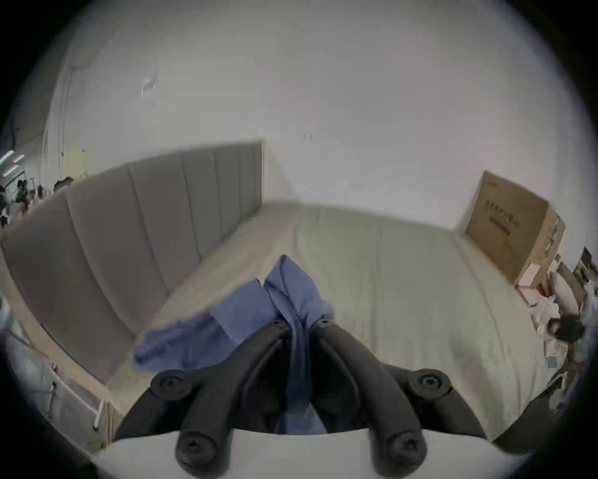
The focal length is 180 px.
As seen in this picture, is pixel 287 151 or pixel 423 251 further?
pixel 287 151

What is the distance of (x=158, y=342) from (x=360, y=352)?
16.99 inches

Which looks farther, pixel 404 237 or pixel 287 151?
pixel 287 151

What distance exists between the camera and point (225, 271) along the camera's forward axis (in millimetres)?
523

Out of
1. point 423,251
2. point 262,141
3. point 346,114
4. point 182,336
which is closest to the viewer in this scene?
point 182,336

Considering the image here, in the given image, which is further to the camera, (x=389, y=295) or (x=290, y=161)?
(x=290, y=161)

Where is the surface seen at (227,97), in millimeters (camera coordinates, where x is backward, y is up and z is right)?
(-807, 889, -444)

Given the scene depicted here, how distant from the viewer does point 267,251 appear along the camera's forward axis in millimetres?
630

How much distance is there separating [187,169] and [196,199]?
3.82 inches

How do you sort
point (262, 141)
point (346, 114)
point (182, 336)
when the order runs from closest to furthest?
point (182, 336)
point (346, 114)
point (262, 141)

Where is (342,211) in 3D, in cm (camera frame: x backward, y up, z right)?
(-103.2, 17.1, 26.0)

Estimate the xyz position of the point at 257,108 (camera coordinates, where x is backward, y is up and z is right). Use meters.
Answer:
(-0.837, 0.771, -0.244)

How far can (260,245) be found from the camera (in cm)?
66.3

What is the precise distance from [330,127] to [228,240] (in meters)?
0.791

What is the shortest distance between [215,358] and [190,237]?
0.338 metres

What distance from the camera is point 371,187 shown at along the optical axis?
966 millimetres

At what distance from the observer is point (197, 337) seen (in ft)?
1.012

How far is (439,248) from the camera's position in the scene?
0.716 m

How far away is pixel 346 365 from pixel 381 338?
1.232 feet

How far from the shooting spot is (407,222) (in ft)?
3.184

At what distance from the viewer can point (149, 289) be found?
322 mm

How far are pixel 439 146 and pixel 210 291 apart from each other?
1.336 metres

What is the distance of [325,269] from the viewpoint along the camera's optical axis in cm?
56.3
